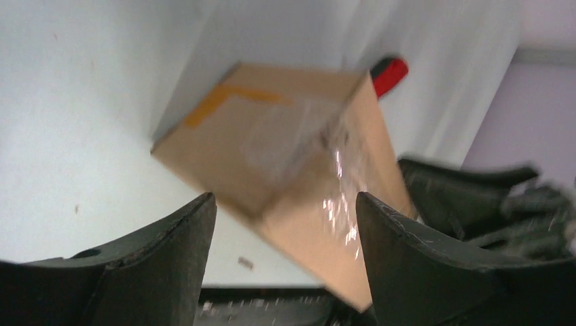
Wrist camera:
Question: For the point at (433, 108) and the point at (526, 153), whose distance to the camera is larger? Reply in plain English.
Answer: the point at (526, 153)

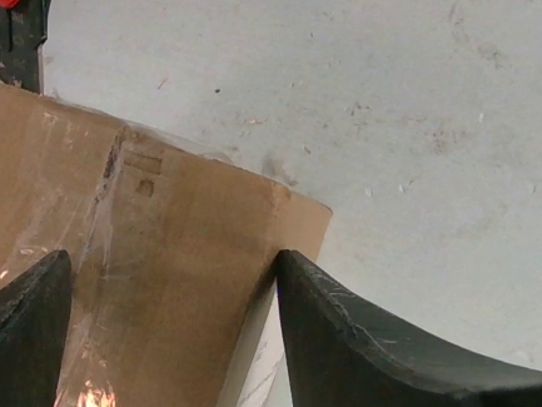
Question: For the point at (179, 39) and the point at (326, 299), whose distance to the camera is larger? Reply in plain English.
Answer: the point at (179, 39)

